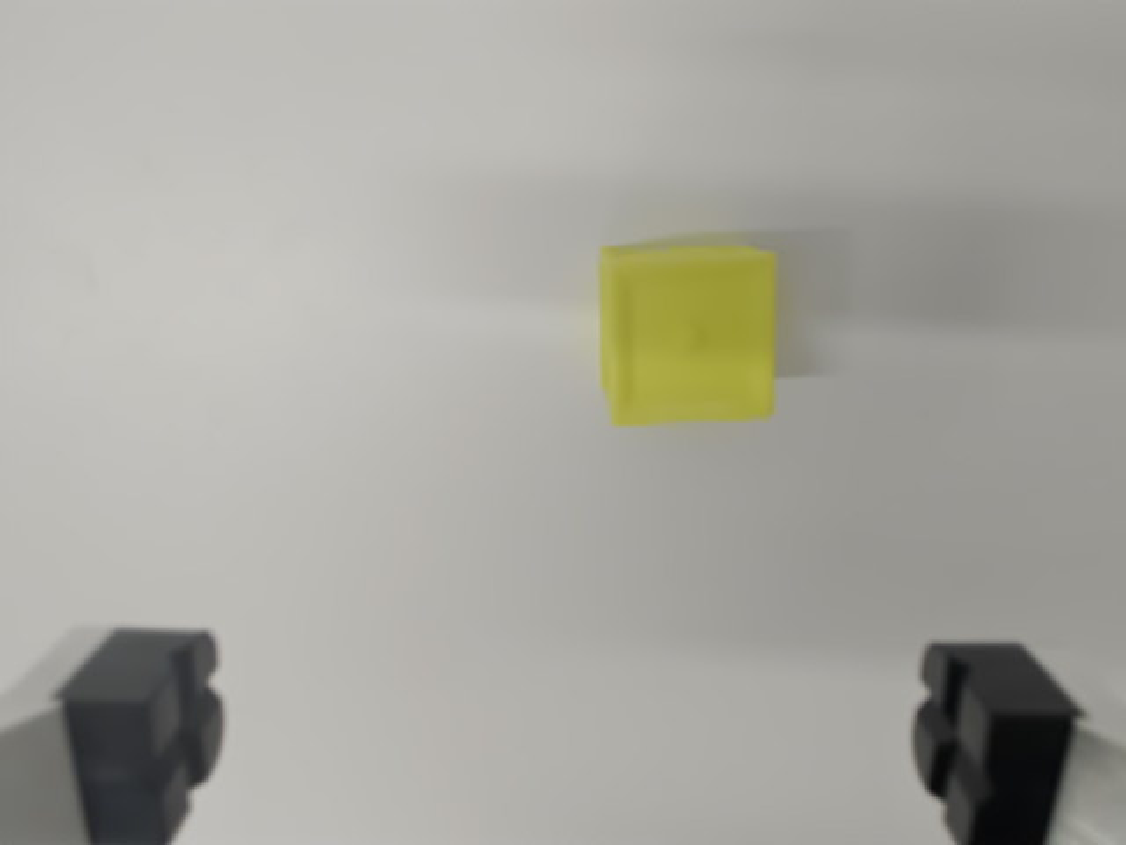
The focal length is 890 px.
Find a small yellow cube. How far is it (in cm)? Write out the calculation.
Location: (687, 308)
Endpoints: (602, 336), (773, 336)
Size in pixels = 773 − 602 = 171 px
Actual size ≈ 5.6 cm
Depth = focal length × actual size / size in pixels = 890 × 5.6 / 171 = 29.1 cm
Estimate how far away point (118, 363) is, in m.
0.34
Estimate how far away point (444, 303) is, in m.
0.34
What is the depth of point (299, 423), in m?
0.35
